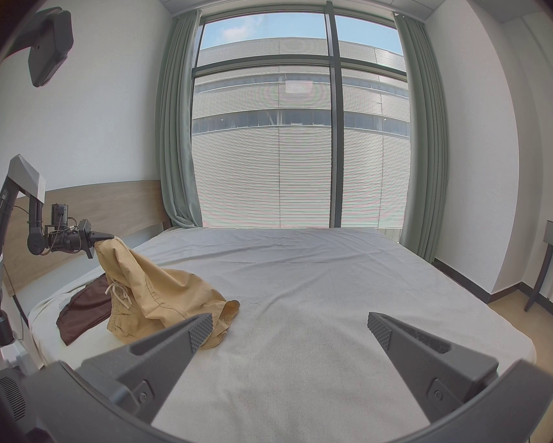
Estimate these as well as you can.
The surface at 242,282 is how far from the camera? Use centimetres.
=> about 64.1 cm
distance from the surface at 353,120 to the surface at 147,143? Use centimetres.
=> about 188.4 cm
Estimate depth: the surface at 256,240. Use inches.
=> about 45.5 in
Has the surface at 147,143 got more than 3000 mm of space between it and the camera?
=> no
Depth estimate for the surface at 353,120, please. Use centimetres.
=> about 128.7 cm
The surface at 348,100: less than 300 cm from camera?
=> yes
